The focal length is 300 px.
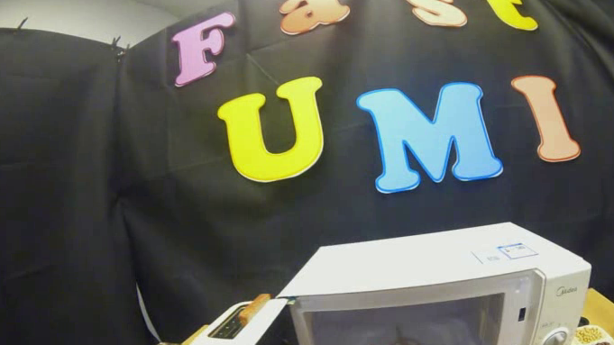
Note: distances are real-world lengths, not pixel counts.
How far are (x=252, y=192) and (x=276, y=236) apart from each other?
6.22 inches

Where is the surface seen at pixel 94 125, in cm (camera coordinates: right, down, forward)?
(-72.9, -24.3, 83.7)

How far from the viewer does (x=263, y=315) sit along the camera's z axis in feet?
0.91

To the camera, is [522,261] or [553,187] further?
[553,187]

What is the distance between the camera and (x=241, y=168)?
836 millimetres

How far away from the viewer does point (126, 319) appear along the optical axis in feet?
2.38

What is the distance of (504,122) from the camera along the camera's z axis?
652 millimetres

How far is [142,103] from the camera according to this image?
95.0 cm

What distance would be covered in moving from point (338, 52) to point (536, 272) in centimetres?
78.4

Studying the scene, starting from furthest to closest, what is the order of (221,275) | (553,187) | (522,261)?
1. (221,275)
2. (553,187)
3. (522,261)

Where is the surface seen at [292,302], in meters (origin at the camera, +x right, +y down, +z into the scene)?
(-0.017, 0.169, 0.307)

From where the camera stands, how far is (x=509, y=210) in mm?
629

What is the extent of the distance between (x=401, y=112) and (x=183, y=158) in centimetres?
65.3

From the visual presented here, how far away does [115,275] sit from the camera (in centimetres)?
76.2

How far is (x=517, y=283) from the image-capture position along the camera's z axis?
242mm

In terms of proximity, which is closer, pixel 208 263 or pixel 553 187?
pixel 553 187

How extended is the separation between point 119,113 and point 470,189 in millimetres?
1172
